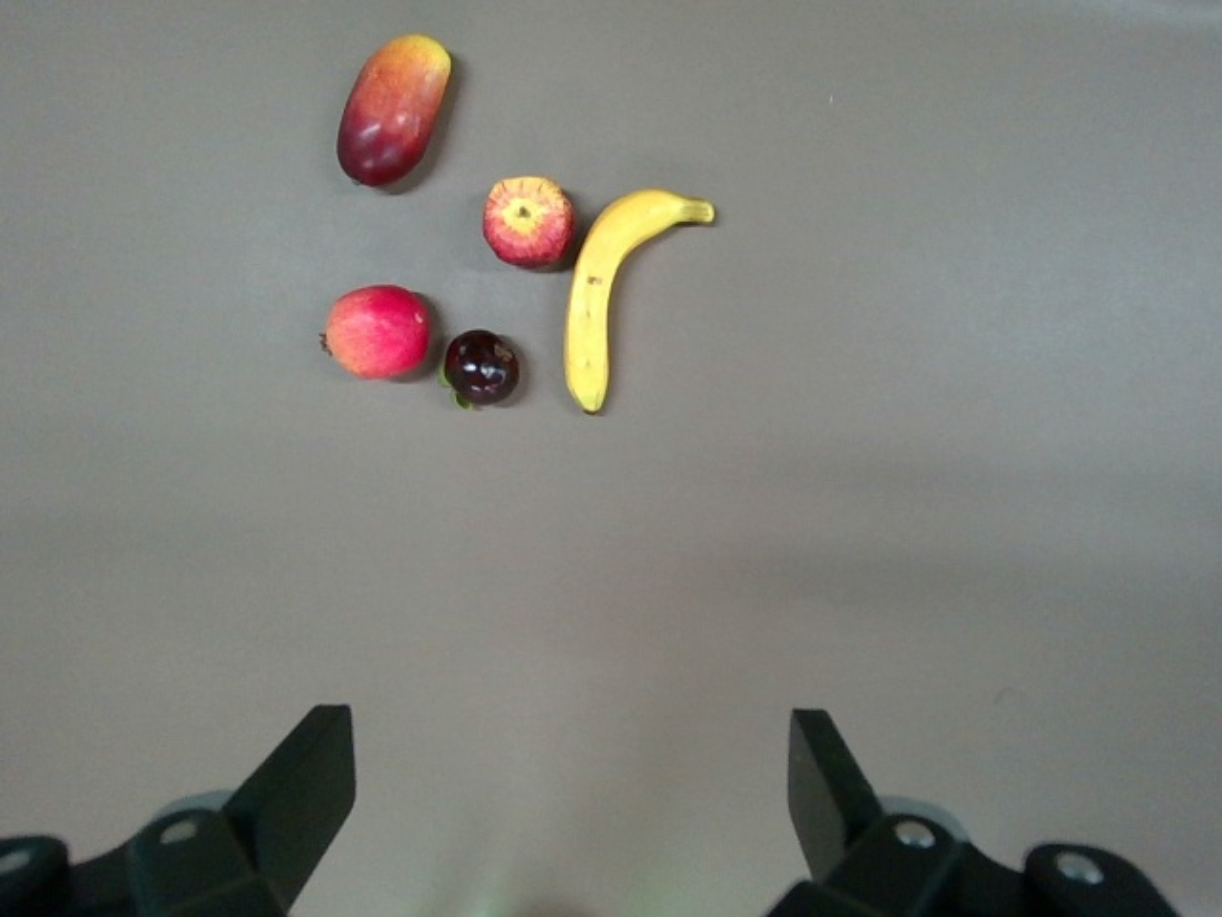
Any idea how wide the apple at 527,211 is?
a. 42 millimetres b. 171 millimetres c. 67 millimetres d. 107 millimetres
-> c. 67 millimetres
